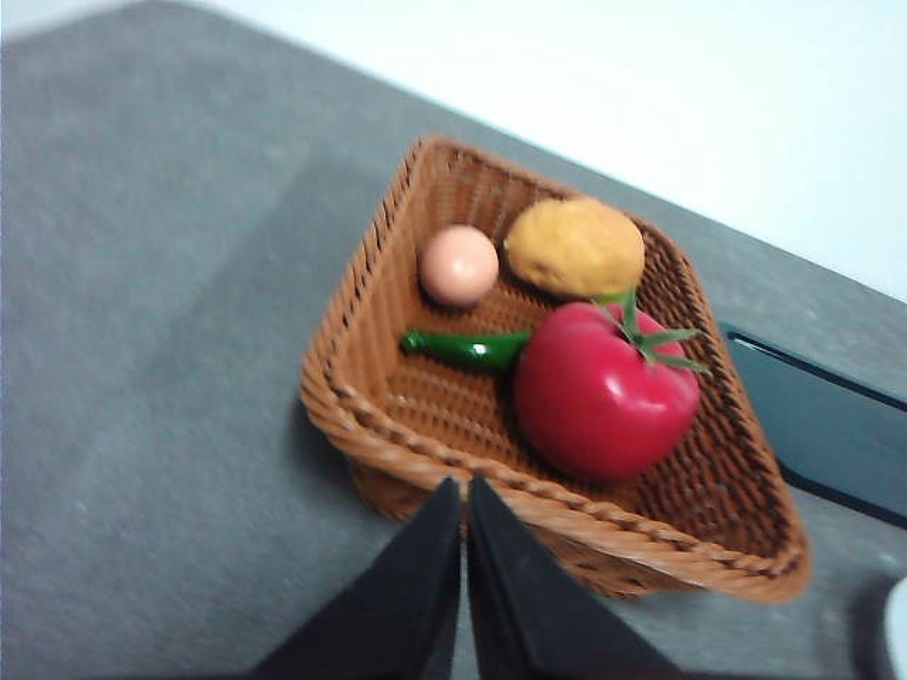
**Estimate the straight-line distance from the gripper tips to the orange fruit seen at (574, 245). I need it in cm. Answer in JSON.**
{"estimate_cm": 27.7}

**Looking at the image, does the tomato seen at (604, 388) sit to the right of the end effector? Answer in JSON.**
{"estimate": true}

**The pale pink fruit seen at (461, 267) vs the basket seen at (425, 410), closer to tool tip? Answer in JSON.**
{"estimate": "basket"}

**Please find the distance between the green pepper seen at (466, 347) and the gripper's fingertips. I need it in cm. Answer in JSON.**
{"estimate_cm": 19.4}

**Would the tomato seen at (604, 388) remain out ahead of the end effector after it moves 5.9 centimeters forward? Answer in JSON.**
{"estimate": true}

